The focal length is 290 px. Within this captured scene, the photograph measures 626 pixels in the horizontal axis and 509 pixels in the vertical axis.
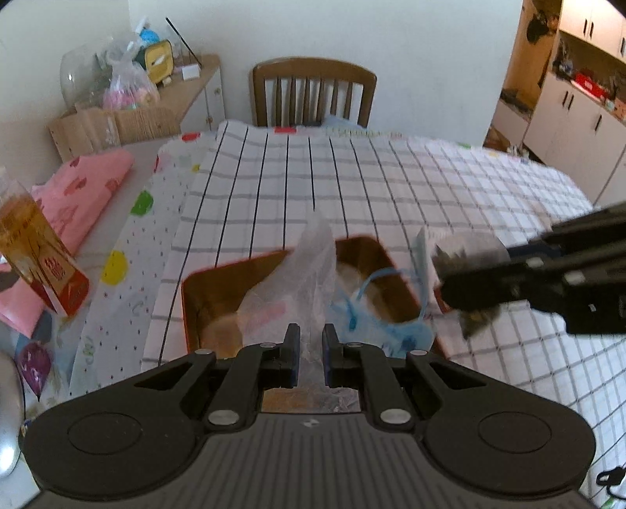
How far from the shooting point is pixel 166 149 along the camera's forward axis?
0.452 meters

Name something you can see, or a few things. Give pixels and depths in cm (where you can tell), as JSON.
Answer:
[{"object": "checked counter", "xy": [391, 188], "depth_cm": 42.3}, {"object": "red-rimmed tin box", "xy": [188, 305], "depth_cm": 22.6}, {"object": "thin clear plastic bag", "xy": [301, 274]}]

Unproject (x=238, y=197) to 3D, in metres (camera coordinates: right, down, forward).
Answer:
(-0.099, -0.088, 0.392)

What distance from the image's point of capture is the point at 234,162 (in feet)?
1.439

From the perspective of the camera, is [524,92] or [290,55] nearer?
[290,55]

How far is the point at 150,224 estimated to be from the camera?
13.96 inches

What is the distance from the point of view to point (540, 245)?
0.114m

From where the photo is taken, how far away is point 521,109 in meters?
1.988

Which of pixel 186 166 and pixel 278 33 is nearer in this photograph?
pixel 186 166

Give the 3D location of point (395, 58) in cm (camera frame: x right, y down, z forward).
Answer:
(34.8, -82.3, 94.8)

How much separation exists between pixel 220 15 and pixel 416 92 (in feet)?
2.842

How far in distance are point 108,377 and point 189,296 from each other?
0.129 meters

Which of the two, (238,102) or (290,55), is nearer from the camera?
(290,55)

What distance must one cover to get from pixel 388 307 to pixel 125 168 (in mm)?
461

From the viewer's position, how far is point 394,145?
0.512 meters

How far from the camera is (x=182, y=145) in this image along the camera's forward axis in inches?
18.93

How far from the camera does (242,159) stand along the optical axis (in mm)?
448

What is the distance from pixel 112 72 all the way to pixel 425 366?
0.714 meters
